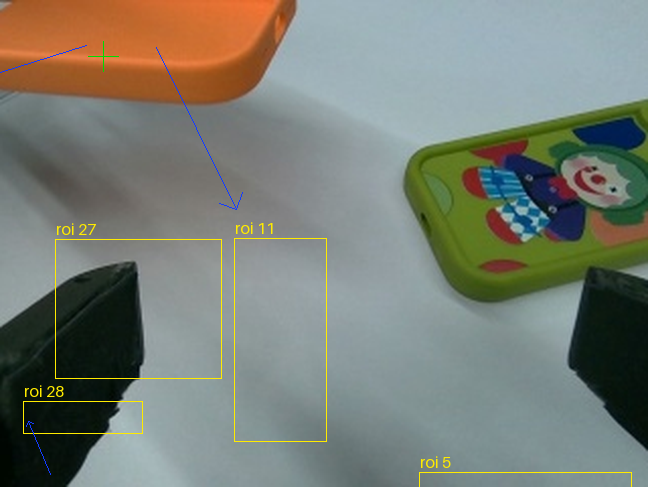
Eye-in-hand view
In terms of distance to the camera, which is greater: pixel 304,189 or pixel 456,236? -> pixel 304,189
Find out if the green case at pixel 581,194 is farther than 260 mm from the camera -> nope
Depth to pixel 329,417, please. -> about 142 mm
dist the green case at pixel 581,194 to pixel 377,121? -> about 101 mm
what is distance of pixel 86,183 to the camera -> about 217 mm
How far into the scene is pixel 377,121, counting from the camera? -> about 229 mm
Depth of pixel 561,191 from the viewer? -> about 179 mm
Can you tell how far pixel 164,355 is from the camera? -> about 158 mm
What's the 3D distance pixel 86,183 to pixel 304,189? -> about 111 mm
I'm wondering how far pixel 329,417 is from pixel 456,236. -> about 81 mm
